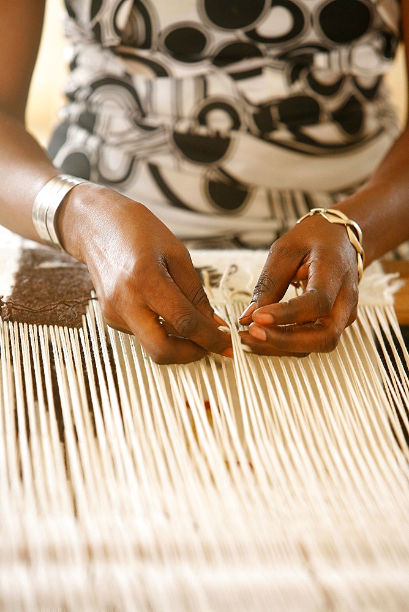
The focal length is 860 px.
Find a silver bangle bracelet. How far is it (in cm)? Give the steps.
Position in the image: (51, 207)
Edge pixels: (42, 240), (61, 174)
Size in the image = √((61 − 42)² + (240 − 174)²) = 69 px
Actual size ≈ 5.3 cm
Depth = focal length × actual size ÷ size in the image = 860 × 5.3 ÷ 69 = 66.1 cm
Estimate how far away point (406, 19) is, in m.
0.864
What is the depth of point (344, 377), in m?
0.605
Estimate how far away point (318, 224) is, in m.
0.649
